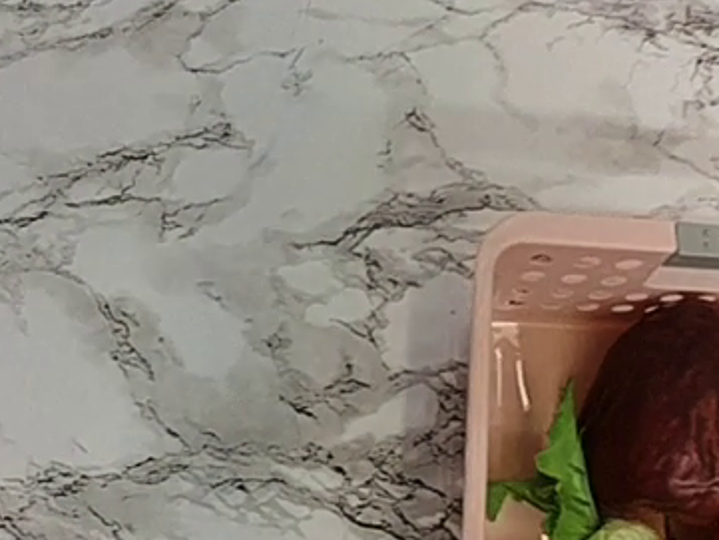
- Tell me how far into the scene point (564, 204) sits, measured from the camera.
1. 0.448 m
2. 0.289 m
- 2.
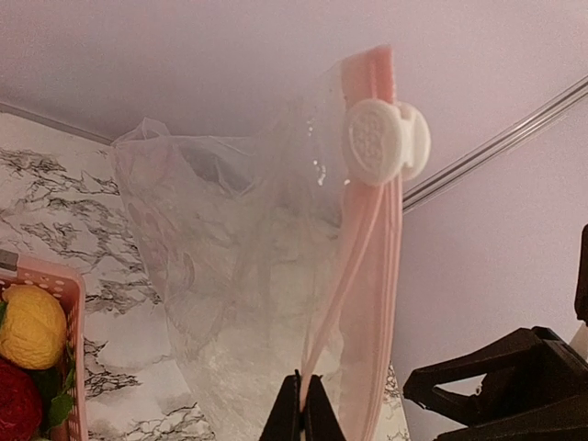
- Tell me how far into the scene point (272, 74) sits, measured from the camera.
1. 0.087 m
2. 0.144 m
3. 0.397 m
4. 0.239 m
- 3.
